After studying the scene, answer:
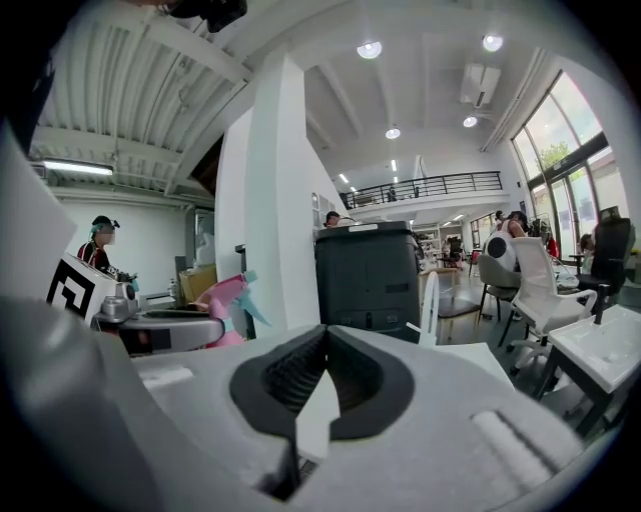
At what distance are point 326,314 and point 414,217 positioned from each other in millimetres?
5894

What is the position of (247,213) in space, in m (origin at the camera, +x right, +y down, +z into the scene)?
(-0.324, -0.176, 0.616)

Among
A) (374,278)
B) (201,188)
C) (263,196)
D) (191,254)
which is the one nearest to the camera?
(263,196)

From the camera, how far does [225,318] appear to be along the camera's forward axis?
153mm

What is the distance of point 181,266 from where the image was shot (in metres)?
2.601

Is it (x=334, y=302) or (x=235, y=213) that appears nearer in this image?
(x=334, y=302)

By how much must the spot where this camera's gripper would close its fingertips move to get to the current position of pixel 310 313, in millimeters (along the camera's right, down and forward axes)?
(-43, 230, 574)

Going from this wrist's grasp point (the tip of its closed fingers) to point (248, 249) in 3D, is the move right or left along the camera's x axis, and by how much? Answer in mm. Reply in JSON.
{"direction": "left", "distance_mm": 308}

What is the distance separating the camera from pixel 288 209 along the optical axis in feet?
1.951

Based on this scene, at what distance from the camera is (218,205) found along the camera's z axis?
1198 mm

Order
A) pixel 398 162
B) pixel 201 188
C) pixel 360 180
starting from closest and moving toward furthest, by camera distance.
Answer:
pixel 201 188 < pixel 398 162 < pixel 360 180

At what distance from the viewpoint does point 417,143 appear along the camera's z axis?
171.30 inches

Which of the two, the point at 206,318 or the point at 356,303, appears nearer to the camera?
the point at 206,318

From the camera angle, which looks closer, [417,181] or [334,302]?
[334,302]

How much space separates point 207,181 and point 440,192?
695.0 centimetres

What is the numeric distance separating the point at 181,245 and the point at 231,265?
309.0 cm

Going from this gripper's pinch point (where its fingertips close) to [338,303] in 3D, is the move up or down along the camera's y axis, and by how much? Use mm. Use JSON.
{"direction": "down", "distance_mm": 211}

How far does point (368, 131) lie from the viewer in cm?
469.0

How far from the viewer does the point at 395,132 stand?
4.129 metres

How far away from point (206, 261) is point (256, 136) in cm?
188.5

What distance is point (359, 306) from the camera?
73.3cm

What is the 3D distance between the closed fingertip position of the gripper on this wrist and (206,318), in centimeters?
12.8

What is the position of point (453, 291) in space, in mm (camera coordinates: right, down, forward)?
(1402, 408, 1291)

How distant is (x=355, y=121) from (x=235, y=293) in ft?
20.917

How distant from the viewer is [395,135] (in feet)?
13.932

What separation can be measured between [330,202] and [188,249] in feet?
8.529

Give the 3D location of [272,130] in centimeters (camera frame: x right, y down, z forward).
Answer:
(-21.9, -55.3, 55.2)
